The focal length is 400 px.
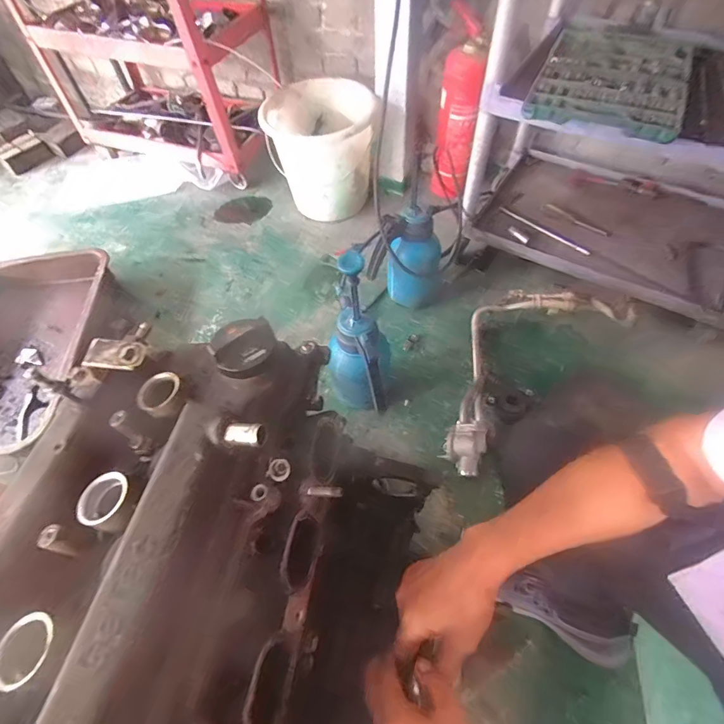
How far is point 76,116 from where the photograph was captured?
57.22 inches

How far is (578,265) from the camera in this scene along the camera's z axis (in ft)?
3.366

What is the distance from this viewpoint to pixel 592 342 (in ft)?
3.629

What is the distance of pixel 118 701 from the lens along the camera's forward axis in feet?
0.708

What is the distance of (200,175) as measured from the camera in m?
1.330

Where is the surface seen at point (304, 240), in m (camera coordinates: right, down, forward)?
(-0.187, -0.392, 1.297)

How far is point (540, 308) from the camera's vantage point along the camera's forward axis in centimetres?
96.2

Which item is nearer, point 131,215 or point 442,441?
point 442,441

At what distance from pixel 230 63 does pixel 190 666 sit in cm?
173.9

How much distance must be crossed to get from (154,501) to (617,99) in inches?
38.67

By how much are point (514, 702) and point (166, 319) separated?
1.112m

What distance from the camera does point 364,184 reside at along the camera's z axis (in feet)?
4.014

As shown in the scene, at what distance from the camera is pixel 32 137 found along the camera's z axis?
145.8 cm

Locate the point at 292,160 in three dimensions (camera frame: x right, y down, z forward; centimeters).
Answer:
(-20.2, -58.2, 116.3)

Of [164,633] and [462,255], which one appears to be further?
[462,255]

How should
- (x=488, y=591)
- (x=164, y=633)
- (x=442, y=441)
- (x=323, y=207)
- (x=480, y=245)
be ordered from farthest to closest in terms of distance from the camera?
(x=323, y=207)
(x=480, y=245)
(x=442, y=441)
(x=488, y=591)
(x=164, y=633)

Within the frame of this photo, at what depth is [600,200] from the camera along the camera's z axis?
1.125 meters

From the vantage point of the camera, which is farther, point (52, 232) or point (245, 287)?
point (52, 232)

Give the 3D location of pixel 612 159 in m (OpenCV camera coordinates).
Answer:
(0.750, -0.607, 1.206)

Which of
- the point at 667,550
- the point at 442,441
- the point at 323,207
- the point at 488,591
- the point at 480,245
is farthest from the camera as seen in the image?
the point at 323,207

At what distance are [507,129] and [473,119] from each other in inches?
9.54

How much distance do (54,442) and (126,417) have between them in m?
0.049

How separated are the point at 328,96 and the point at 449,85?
35.5cm
